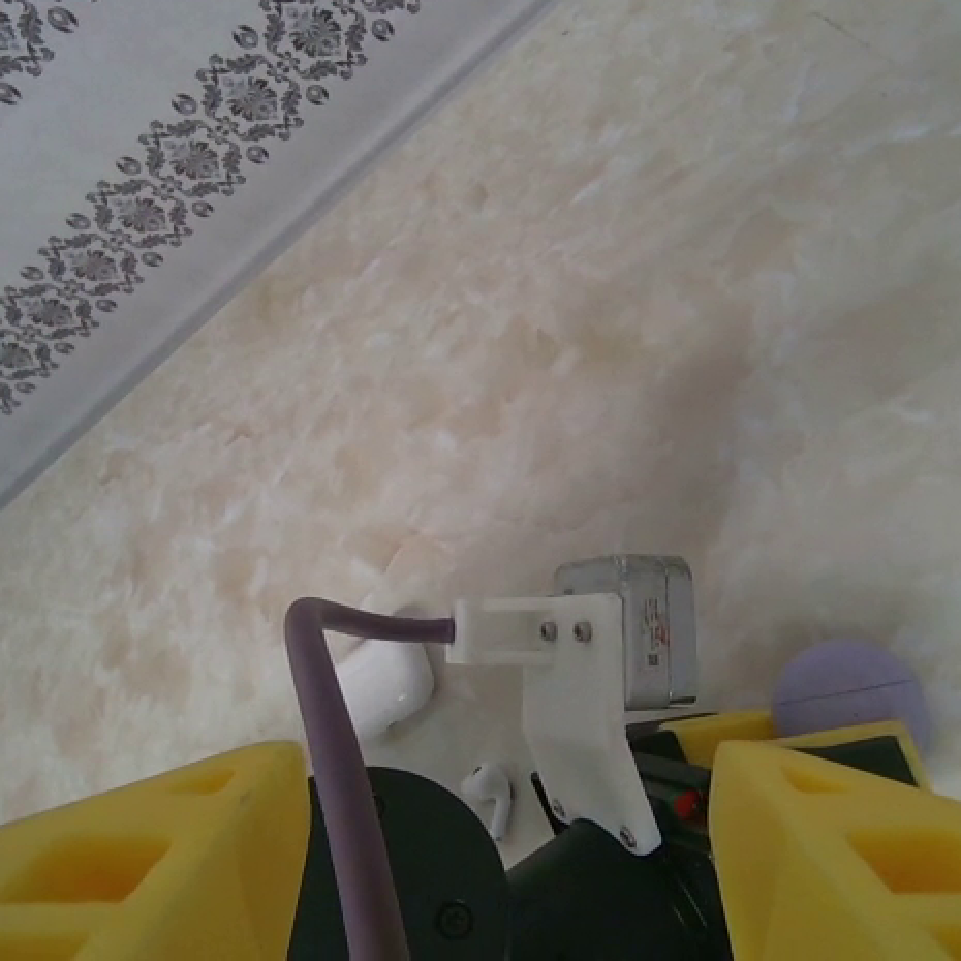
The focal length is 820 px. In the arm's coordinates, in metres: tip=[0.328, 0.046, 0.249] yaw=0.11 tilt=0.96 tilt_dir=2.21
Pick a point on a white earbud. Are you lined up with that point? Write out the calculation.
White earbud: at (488, 794)
Spot straight below the gripper: (917, 760)
Offset right in the picture ≈ -0.175 m
Offset up in the picture ≈ -0.013 m
Picture right, in the arm's axes = (cos(yaw), sin(yaw)) = (cos(0.11), sin(0.11)) = (0.994, 0.110)
Picture up, in the arm's axes = (-sin(yaw), cos(yaw)) = (-0.110, 0.994)
Move = offset right × picture right + offset up × picture up = -0.175 × (0.994, 0.110) + (-0.013) × (-0.110, 0.994) = (-0.173, -0.032) m
Target = tip + move = (0.328, 0.046) + (-0.173, -0.032) = (0.155, 0.014) m
Distance to move = √((-0.173)² + (-0.032)²) = 0.176 m
Lined up (within 0.02 m)? 0.176 ≥ 0.02, so no
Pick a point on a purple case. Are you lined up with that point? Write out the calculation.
Purple case: at (850, 693)
Spot straight below the gripper: (917, 760)
Offset right in the picture ≈ -0.014 m
Offset up in the picture ≈ 0.022 m
Picture right, in the arm's axes = (cos(yaw), sin(yaw)) = (cos(0.11), sin(0.11)) = (0.994, 0.110)
Picture up, in the arm's axes = (-sin(yaw), cos(yaw)) = (-0.110, 0.994)
Move = offset right × picture right + offset up × picture up = -0.014 × (0.994, 0.110) + 0.022 × (-0.110, 0.994) = (-0.016, 0.020) m
Target = tip + move = (0.328, 0.046) + (-0.016, 0.020) = (0.312, 0.066) m
Distance to move = √((-0.016)² + 0.020²) = 0.026 m
Lined up (within 0.02 m)? 0.026 ≥ 0.02, so no
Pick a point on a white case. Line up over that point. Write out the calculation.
White case: at (385, 678)
Spot straight below the gripper: (917, 760)
Offset right in the picture ≈ -0.228 m
Offset up in the picture ≈ 0.039 m
Picture right, in the arm's axes = (cos(yaw), sin(yaw)) = (cos(0.11), sin(0.11)) = (0.994, 0.110)
Picture up, in the arm's axes = (-sin(yaw), cos(yaw)) = (-0.110, 0.994)
Move = offset right × picture right + offset up × picture up = -0.228 × (0.994, 0.110) + 0.039 × (-0.110, 0.994) = (-0.231, 0.014) m
Target = tip + move = (0.328, 0.046) + (-0.231, 0.014) = (0.097, 0.060) m
Distance to move = √((-0.231)² + 0.014²) = 0.231 m
Already lined up (within 0.02 m)? 0.231 ≥ 0.02, so no
